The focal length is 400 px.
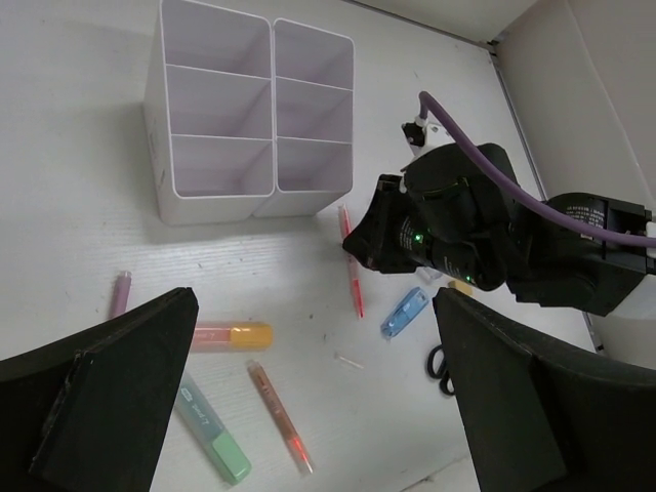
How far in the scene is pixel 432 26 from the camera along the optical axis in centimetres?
77.2

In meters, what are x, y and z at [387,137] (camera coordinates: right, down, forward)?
(0.085, -0.170, 0.599)

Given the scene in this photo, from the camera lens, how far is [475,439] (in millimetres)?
113

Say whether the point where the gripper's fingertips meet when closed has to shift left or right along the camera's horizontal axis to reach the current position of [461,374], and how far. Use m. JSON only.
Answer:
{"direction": "right", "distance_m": 0.046}

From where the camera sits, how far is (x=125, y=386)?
100 mm

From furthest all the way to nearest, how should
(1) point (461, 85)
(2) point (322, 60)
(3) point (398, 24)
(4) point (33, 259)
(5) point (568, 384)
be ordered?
(1) point (461, 85)
(3) point (398, 24)
(2) point (322, 60)
(4) point (33, 259)
(5) point (568, 384)

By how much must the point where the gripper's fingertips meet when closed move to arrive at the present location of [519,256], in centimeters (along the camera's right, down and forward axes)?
(13.9, -1.3, 13.2)

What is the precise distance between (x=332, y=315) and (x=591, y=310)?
0.256 m

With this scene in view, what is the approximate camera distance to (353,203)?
525 millimetres

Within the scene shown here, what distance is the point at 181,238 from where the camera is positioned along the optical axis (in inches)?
15.57

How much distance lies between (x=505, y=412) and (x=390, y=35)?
2.360 feet

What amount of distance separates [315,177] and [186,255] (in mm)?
181

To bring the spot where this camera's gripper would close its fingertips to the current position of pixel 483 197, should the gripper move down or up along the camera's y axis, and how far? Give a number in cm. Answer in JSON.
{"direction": "up", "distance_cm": 5.4}

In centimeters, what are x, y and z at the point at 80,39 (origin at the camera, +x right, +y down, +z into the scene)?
(-25.3, -21.4, 40.1)

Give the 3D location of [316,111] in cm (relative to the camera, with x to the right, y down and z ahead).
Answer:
(-1.6, -15.3, 43.7)

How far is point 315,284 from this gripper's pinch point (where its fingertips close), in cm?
31.0

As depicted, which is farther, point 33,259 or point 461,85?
point 461,85

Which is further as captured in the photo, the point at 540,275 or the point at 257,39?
the point at 257,39

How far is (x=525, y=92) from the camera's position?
34.03 inches

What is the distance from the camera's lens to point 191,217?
0.384m

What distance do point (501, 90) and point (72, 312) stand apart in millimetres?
857

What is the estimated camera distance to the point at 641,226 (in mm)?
278

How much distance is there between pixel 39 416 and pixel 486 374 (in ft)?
0.323

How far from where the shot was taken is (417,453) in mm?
463

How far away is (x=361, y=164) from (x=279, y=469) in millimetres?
383

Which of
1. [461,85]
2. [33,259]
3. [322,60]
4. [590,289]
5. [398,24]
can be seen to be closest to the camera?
[590,289]

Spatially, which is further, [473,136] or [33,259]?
[473,136]
